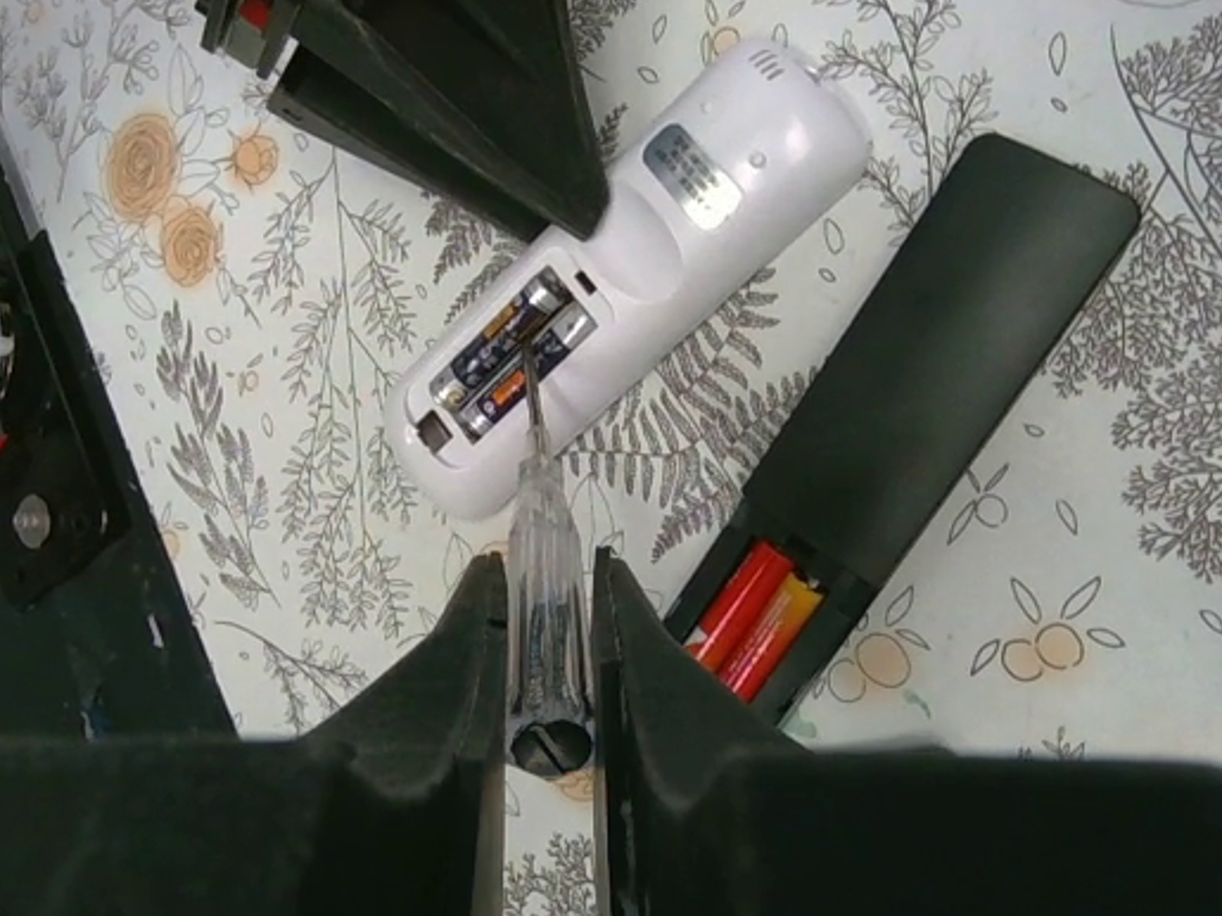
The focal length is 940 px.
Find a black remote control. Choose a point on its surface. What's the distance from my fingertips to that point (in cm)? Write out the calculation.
Where the fingertips would meet: at (559, 579), depth ≈ 14.9 cm
Black remote control: at (945, 366), depth ≈ 19.6 cm
Forward = object depth − fingertip depth = 19.6 − 14.9 = 4.7 cm
Right of the fingertips ≈ 8.1 cm
Down from the fingertips ≈ -3.9 cm
Distance = √(forward² + right² + down²) = √(4.7² + 8.1² + (-3.9)²) = 10.1 cm
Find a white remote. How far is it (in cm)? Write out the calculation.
Pixel: (722, 200)
Edge pixels: (416, 478), (826, 84)
Size in the image = √((826 − 416)² + (478 − 84)²) = 569 px
Real size ≈ 14.0 cm
Distance = focal length × real size / size in the image = 940 × 14.0 / 569 = 23.1 cm
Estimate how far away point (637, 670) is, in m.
0.097
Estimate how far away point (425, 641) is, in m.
0.107
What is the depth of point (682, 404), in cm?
23.7
